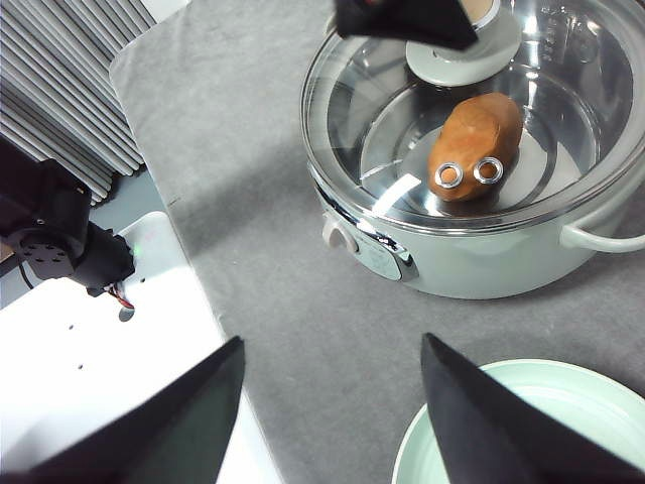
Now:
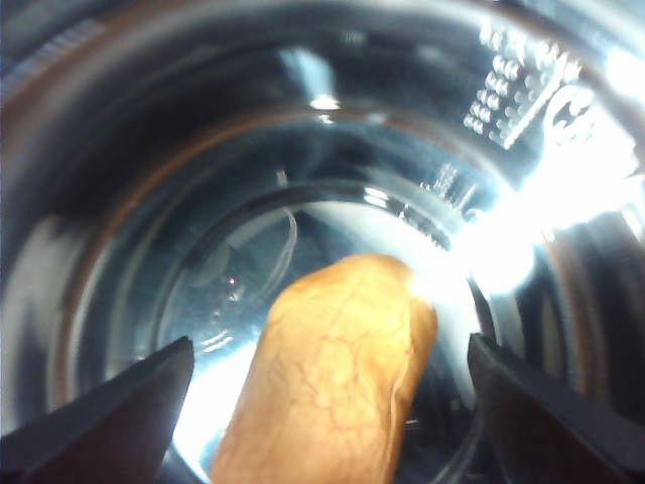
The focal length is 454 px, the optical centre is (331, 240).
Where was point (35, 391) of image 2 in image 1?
[355, 161]
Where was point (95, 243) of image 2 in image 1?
[377, 118]
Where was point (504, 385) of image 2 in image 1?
on the gripper
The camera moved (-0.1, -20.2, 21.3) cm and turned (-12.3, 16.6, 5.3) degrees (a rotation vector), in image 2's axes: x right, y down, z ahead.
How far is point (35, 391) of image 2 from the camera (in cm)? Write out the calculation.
Same point in image 1: (355, 161)
Lens distortion: small
Without the rotation = (355, 161) rotated by (12.3, -16.6, -5.3) degrees = (205, 55)
Disparity in y = 55 - 391 = -336 px
Pixels from centre = 55 - 240 = -185 px
Depth = (focal length * move down - pixels from centre * move ahead) / disparity = (454 * (-20.2) - (-185) * 21.3) / (-336) = (-9170.8 - (-3940.5)) / (-336) = -5230.3 / (-336) = 15.6 cm
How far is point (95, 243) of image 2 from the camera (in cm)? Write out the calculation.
Same point in image 1: (377, 118)
Lens distortion: small
Without the rotation = (377, 118) rotated by (12.3, -16.6, -5.3) degrees = (224, 4)
Disparity in y = 4 - 243 = -239 px
Pixels from centre = 4 - 240 = -236 px
Depth = (focal length * move down - pixels from centre * move ahead) / disparity = (454 * (-20.2) - (-236) * 21.3) / (-239) = (-9170.8 - (-5026.8)) / (-239) = -4144 / (-239) = 17.3 cm
